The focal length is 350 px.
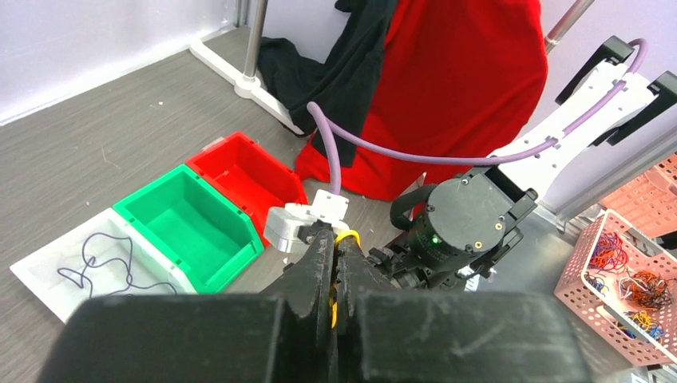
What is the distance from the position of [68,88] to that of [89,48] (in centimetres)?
8.5

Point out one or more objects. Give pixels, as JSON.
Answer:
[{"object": "yellow strand", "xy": [357, 236]}]

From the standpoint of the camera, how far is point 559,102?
456mm

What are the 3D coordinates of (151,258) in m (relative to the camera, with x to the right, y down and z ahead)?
(-0.247, 0.086, 0.452)

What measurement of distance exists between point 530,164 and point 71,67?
2.533 ft

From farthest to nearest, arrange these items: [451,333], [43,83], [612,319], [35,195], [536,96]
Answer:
[612,319]
[43,83]
[35,195]
[536,96]
[451,333]

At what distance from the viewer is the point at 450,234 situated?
22.7cm

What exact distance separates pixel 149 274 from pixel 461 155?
20.28 inches

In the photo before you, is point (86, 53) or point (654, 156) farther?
point (654, 156)

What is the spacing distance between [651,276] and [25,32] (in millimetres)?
1291

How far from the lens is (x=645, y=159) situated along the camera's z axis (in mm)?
705

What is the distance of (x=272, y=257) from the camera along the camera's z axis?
578 millimetres

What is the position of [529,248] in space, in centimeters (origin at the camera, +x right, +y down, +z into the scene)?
(43.7, 12.5, 78.3)

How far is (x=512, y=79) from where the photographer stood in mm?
498

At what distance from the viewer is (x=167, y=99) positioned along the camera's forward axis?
2.336ft

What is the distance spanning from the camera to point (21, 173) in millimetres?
529

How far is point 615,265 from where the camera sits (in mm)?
780

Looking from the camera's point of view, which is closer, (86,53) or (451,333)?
(451,333)
